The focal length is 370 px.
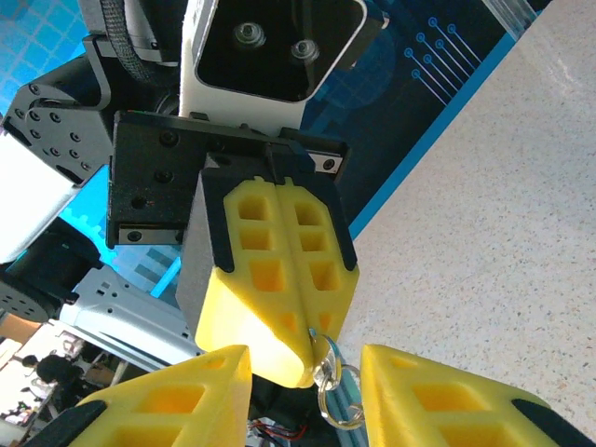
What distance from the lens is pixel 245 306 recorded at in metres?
0.098

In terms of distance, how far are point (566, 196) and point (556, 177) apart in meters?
0.037

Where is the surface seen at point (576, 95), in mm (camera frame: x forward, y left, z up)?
(464, -357, 170)

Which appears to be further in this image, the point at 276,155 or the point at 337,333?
the point at 276,155

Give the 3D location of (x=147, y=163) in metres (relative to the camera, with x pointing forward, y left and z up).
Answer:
(0.126, 0.053, 0.022)

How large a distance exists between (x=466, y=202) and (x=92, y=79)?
0.469m

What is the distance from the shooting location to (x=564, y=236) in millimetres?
360

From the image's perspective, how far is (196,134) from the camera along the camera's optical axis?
0.124 metres

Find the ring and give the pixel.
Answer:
(337, 396)

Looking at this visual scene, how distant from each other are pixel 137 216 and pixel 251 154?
0.168 feet

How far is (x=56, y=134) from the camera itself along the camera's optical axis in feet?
0.688

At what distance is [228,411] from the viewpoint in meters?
0.072

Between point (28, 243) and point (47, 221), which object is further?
point (28, 243)

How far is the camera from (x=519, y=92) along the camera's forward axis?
1.869ft

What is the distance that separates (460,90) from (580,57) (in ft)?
0.870

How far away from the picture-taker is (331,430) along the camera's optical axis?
450mm

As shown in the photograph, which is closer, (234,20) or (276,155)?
(234,20)

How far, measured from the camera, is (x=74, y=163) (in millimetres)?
222
